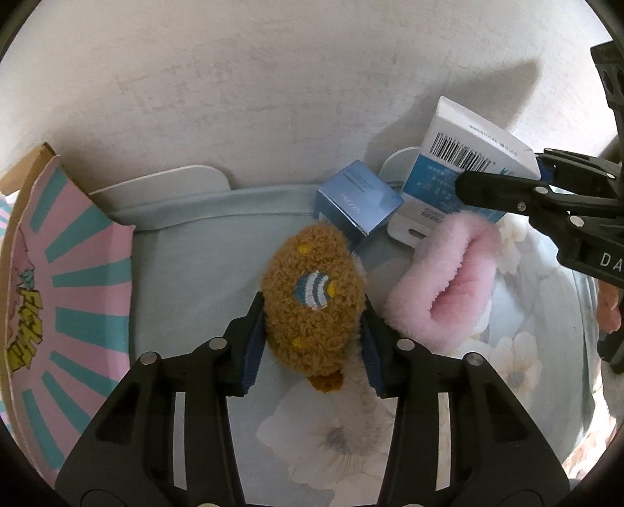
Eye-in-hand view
Depth reading at the spot at pixel (x=325, y=344) (centimetres)?
Answer:
9.7
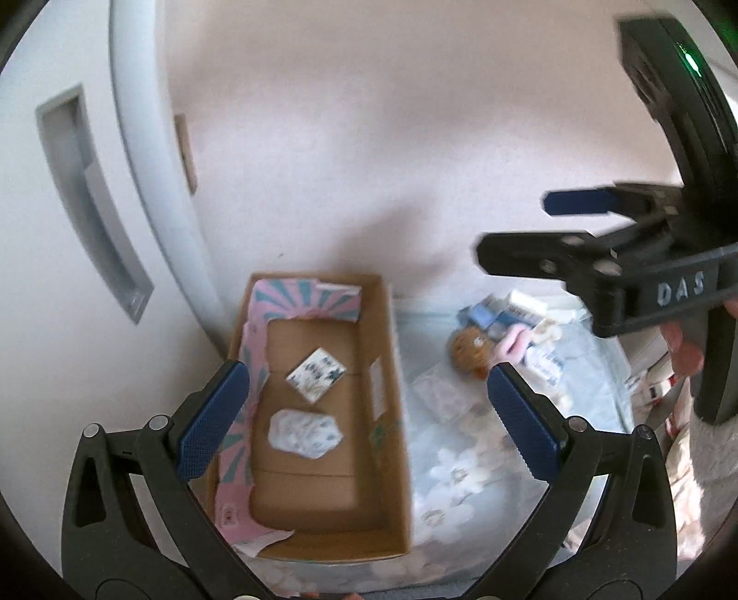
Depth reading at the spot at pixel (x=248, y=472) (centimetres)?
Answer:
27.8
